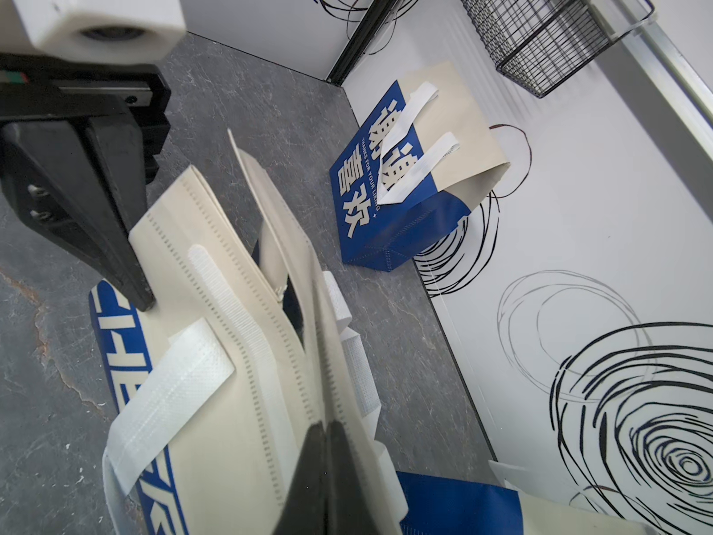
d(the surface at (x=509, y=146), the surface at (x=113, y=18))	607 millimeters.
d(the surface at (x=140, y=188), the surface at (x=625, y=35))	571 millimeters.
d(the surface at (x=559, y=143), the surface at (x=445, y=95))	220 millimeters.
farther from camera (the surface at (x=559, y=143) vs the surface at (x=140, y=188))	The surface at (x=559, y=143).
